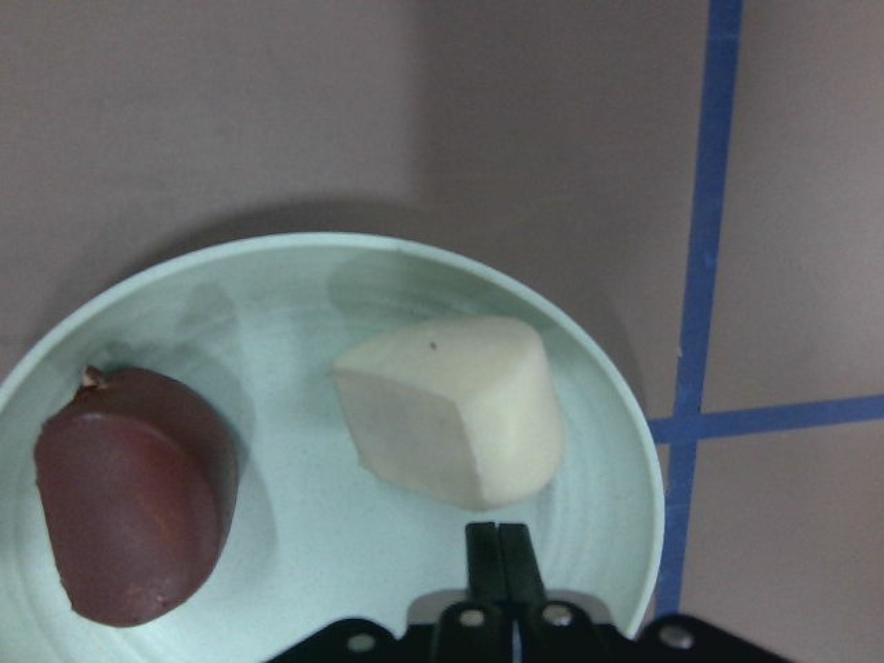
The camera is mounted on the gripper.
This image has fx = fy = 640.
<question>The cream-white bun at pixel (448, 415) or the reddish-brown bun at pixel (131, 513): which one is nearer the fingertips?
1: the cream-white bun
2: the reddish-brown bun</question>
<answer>1</answer>
